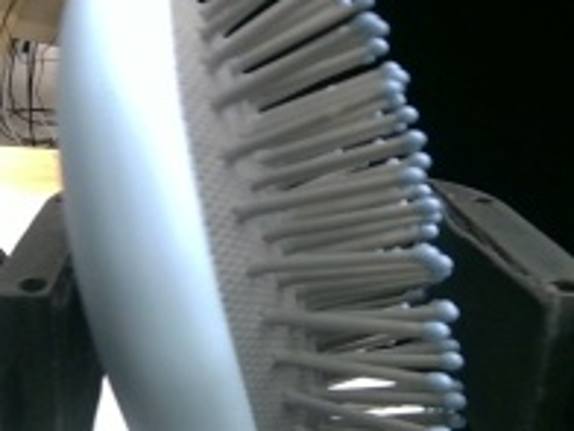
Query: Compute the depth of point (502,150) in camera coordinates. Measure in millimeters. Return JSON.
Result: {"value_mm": 1176}
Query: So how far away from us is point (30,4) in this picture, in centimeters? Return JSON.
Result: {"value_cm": 150}
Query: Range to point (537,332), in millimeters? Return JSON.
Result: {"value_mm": 81}
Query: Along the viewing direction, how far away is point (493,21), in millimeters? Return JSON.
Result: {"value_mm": 1163}
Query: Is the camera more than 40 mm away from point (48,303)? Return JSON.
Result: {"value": true}
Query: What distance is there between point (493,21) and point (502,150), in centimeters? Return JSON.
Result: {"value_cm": 23}
